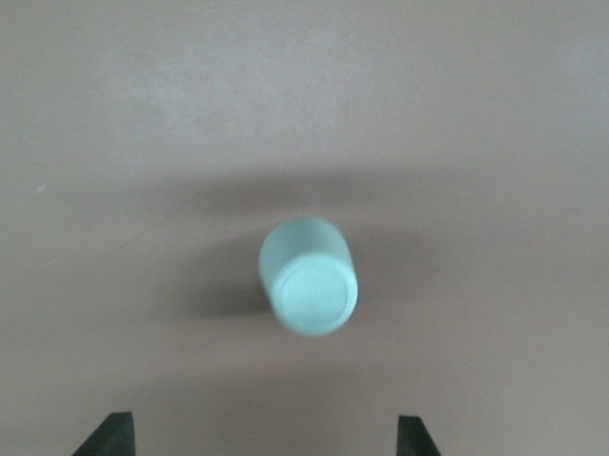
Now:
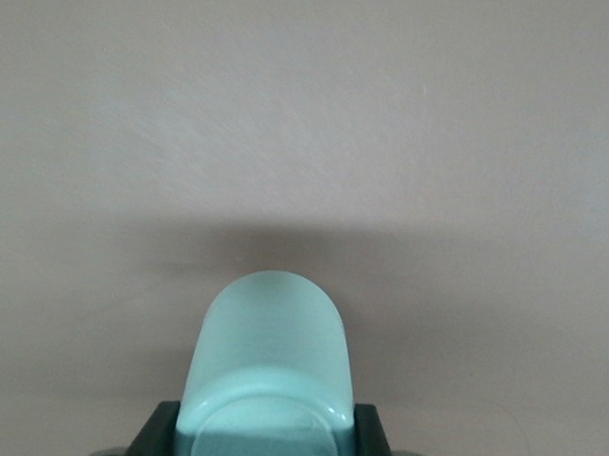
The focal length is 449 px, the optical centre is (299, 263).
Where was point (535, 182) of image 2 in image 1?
[442, 97]
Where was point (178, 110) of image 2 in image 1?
[171, 79]
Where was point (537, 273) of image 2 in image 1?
[452, 165]
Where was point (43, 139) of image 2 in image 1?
[75, 115]
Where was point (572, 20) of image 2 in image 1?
out of view
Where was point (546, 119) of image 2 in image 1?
[444, 48]
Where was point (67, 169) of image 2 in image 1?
[97, 135]
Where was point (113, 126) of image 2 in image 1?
[125, 98]
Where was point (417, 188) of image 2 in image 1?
[355, 114]
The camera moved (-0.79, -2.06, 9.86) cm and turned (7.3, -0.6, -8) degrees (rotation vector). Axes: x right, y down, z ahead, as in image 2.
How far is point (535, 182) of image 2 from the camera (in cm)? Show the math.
In image 1: (442, 97)
Lens distortion: small
With the camera's turn undone = (442, 97) rotated by (-7.3, 0.6, 8) degrees = (459, 180)
Parallax in x = 459 - 535 = -76 px
Pixels from centre = 459 - 299 = 160 px
Depth = (focal length * move right - pixels from centre * move ahead) / parallax = (449 * (-0.79) - 160 * 9.86) / (-76) = (-354.71 - 1577.6) / (-76) = -1932.31 / (-76) = 25.4 cm
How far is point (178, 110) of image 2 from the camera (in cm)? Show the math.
In image 1: (171, 79)
Lens distortion: small
With the camera's turn undone = (171, 79) rotated by (-7.3, 0.6, 8) degrees = (203, 128)
Parallax in x = 203 - 178 = 25 px
Pixels from centre = 203 - 299 = -96 px
Depth = (focal length * move right - pixels from centre * move ahead) / parallax = (449 * (-0.79) - (-96) * 9.86) / 25 = (-354.71 - (-946.56)) / 25 = 591.85 / 25 = 23.7 cm
